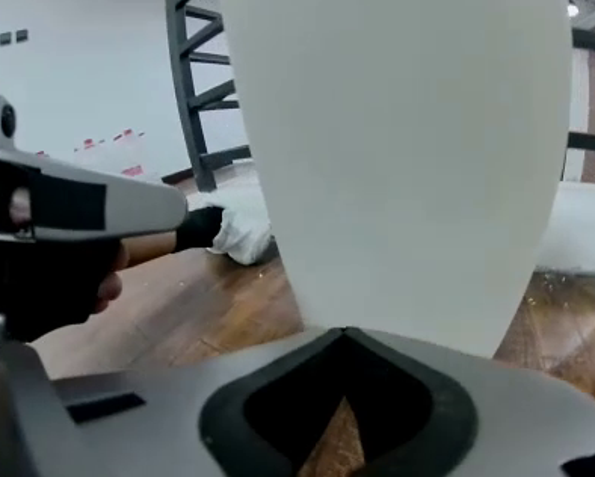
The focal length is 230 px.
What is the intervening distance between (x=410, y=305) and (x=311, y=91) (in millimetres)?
133

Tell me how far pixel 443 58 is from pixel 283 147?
0.086m

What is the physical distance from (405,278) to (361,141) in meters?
0.080

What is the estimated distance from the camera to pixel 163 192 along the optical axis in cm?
11.0

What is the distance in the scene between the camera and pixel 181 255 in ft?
1.907

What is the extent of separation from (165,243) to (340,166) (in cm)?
32.5

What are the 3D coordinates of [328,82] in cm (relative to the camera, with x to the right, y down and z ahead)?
(1.2, -7.0, 8.9)

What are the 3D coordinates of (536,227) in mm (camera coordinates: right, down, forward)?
(113, -3, 73)

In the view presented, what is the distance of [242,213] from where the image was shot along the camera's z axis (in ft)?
1.458

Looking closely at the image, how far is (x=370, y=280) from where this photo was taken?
13.2 centimetres

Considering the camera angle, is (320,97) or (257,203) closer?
(320,97)

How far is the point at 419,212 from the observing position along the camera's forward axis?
0.324ft

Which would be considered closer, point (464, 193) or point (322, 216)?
point (464, 193)

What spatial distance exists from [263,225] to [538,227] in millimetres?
412

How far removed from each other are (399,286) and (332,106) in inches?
4.14

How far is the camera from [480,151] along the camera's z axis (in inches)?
2.85

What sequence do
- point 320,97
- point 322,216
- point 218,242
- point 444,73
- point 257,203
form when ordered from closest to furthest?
point 444,73, point 320,97, point 322,216, point 218,242, point 257,203

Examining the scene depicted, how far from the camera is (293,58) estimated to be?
0.293 ft

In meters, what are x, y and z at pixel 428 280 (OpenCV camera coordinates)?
(0.072, 0.025, 0.114)

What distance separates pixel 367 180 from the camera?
0.103 m

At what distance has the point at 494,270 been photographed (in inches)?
3.67

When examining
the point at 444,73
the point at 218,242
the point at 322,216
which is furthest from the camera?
the point at 218,242

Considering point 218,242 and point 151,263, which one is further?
point 151,263
